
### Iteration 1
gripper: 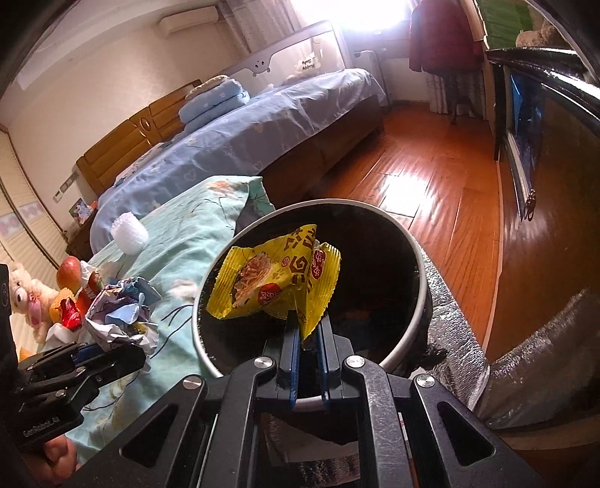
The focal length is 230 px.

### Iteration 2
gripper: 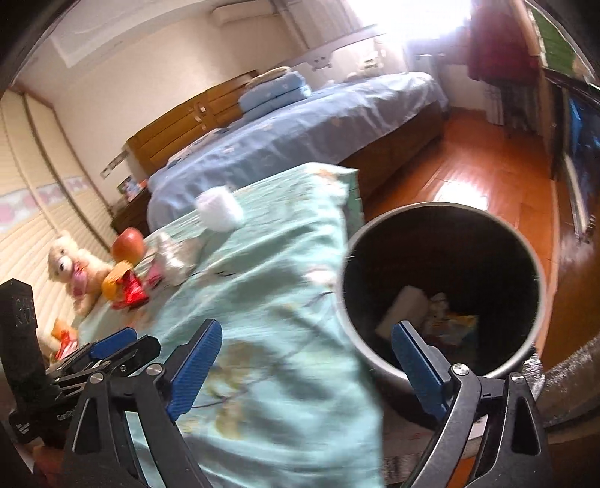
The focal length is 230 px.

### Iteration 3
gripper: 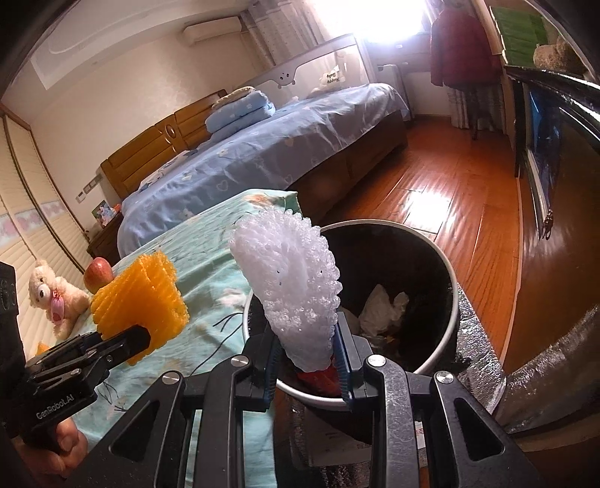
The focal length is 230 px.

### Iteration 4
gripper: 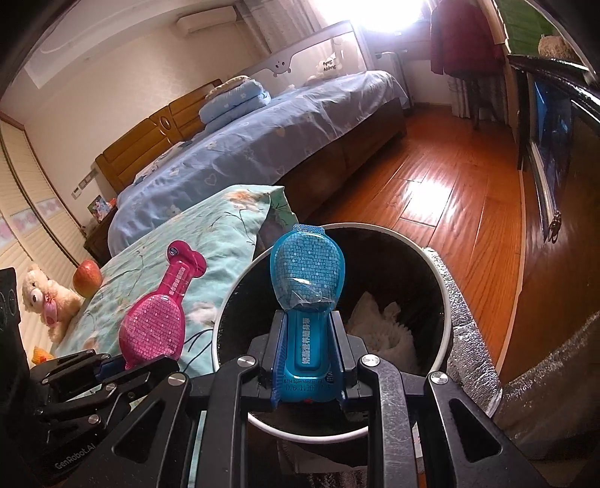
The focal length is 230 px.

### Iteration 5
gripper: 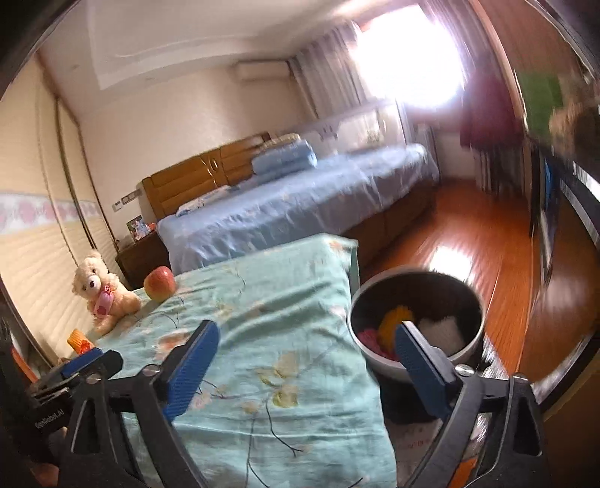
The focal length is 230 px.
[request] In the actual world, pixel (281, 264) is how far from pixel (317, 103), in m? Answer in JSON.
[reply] {"result_m": 3.202}
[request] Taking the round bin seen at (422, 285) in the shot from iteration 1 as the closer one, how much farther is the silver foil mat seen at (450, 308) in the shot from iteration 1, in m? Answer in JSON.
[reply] {"result_m": 0.203}
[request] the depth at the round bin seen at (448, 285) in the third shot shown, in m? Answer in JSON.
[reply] {"result_m": 0.167}
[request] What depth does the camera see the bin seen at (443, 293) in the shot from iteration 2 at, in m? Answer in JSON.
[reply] {"result_m": 0.283}
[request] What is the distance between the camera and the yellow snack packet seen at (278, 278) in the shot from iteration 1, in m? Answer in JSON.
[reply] {"result_m": 0.105}
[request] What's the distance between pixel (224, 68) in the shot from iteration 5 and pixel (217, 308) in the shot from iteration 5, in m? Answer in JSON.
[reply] {"result_m": 3.416}
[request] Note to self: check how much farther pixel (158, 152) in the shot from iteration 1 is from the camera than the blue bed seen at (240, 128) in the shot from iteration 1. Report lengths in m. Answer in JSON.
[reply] {"result_m": 0.909}
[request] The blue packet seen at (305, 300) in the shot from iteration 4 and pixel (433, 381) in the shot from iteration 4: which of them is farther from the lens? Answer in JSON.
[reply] {"result": "blue packet seen at (305, 300) in the shot from iteration 4"}
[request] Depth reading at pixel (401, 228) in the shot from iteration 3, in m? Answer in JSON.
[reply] {"result_m": 0.232}
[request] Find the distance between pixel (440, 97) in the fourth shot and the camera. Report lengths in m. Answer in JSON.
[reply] {"result_m": 1.531}
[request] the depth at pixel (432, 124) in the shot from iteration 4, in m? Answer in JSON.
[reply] {"result_m": 1.422}
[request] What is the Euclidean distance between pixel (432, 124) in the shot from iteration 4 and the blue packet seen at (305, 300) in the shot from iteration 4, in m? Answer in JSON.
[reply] {"result_m": 1.985}
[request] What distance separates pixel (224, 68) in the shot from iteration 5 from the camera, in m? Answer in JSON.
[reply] {"result_m": 2.260}
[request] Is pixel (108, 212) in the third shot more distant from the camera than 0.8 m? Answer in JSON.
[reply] {"result": true}
